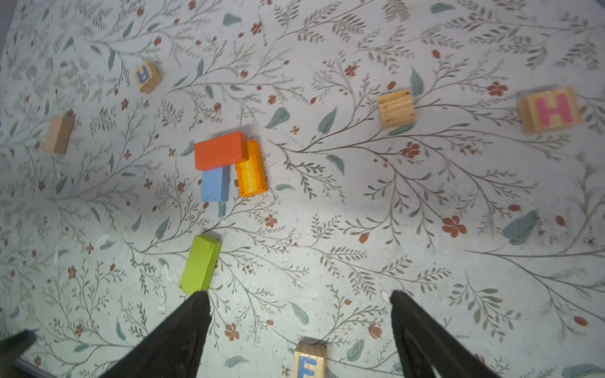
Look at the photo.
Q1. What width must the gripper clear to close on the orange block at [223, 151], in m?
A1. about 0.032 m

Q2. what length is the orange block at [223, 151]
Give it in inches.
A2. about 2.5 in

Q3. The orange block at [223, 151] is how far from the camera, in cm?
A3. about 23.4 cm

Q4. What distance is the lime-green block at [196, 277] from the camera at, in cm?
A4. about 24.1 cm

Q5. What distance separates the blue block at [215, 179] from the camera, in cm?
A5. about 25.1 cm

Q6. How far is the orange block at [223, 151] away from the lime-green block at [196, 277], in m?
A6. about 0.138 m

